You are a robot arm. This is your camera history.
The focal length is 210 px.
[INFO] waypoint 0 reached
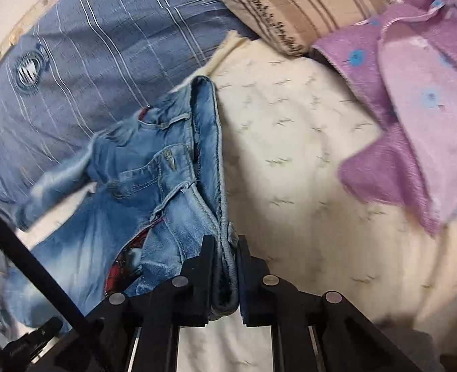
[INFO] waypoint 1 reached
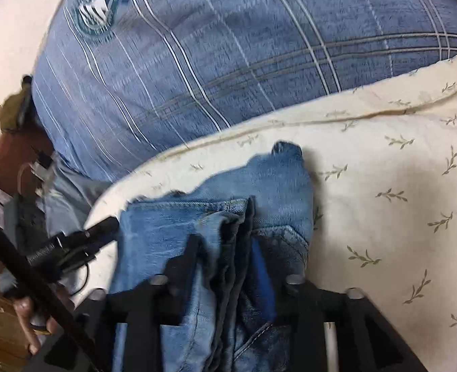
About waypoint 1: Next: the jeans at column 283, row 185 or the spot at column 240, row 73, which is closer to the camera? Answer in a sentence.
Of the jeans at column 283, row 185 and the spot at column 240, row 73, nearest the camera position is the jeans at column 283, row 185.
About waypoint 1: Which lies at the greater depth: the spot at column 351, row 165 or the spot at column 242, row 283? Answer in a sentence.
Between the spot at column 351, row 165 and the spot at column 242, row 283, the object deeper in the scene is the spot at column 351, row 165.
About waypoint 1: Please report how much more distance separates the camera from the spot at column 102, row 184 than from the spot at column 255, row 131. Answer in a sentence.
Relative to the camera, the spot at column 102, row 184 is deeper than the spot at column 255, row 131 by 257 millimeters.
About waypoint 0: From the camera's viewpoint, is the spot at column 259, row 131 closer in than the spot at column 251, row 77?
yep
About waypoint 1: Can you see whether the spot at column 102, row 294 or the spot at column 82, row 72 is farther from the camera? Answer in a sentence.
Seen from the camera, of the spot at column 102, row 294 and the spot at column 82, row 72 the further one is the spot at column 82, row 72.
